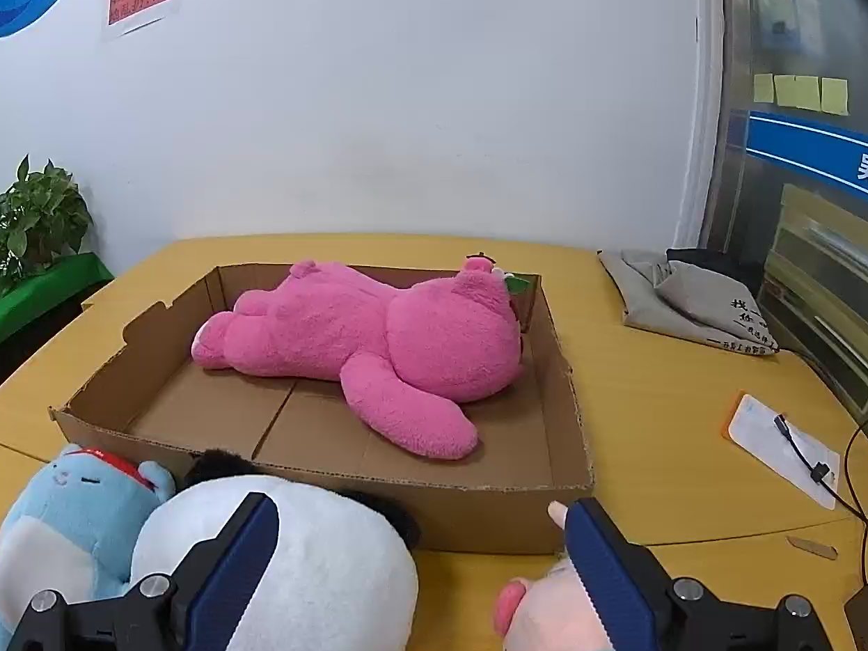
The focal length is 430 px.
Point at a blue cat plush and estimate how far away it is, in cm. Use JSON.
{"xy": [67, 537], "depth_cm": 19.3}
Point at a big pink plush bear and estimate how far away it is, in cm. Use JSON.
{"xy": [423, 349], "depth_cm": 37.4}
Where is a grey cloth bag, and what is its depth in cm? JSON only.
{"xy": [674, 299], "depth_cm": 59.5}
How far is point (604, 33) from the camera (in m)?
0.63
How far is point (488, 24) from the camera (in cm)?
65.2
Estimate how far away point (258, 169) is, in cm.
87.0
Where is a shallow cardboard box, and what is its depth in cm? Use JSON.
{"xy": [152, 405], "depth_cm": 41.7}
